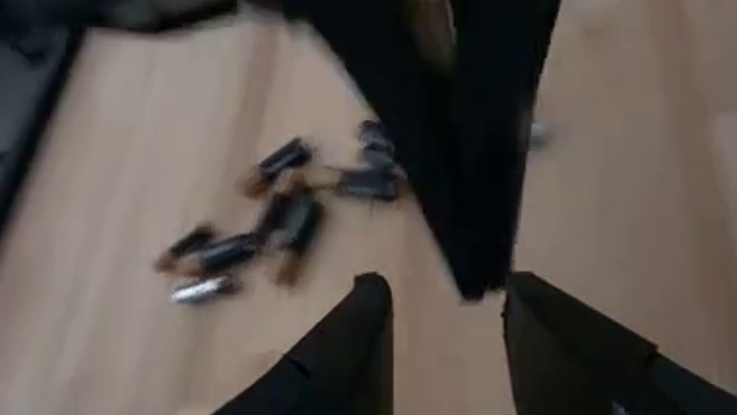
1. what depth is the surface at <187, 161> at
43.6 cm
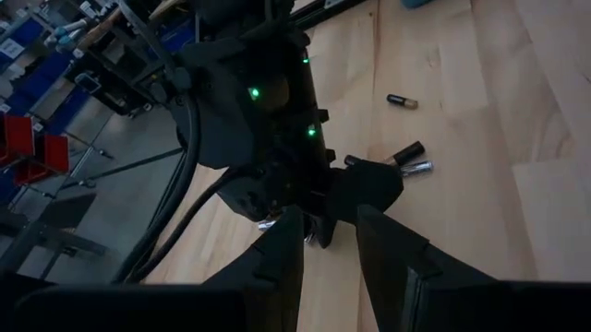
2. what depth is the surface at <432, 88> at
36.9 cm
